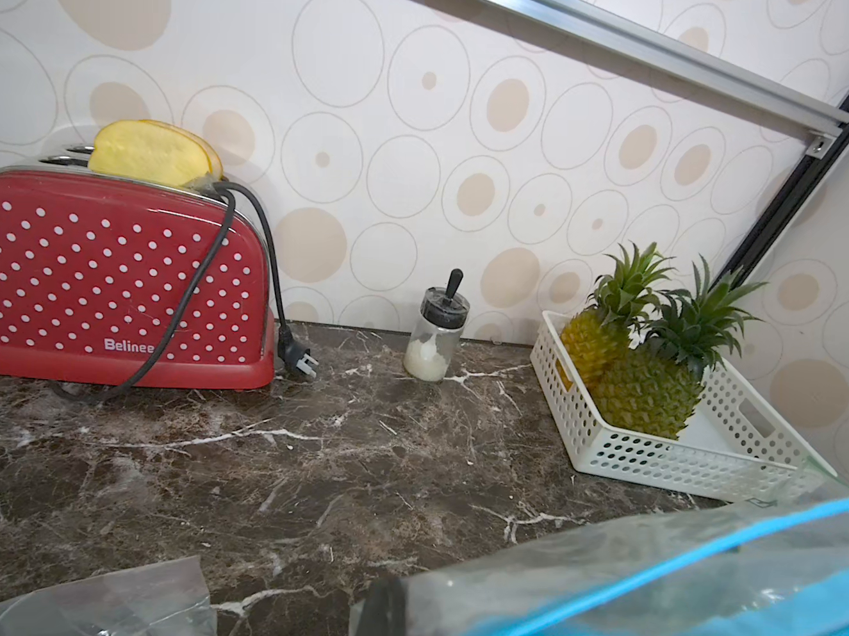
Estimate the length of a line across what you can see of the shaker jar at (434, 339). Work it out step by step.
Real span ~ 15.1 cm
Edges: (421, 379), (458, 269)
Span in pixels = sqrt((458 - 421)**2 + (379 - 269)**2) = 116 px
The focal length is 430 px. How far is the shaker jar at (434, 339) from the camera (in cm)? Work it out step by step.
Distance from the camera = focal length * real span / span in pixels = 430 * 15.1 / 116 = 56.0 cm
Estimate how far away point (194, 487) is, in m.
0.39
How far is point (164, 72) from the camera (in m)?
0.46
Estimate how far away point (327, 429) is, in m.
0.49
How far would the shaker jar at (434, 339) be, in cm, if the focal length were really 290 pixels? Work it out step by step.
Distance from the camera = focal length * real span / span in pixels = 290 * 15.1 / 116 = 37.8 cm
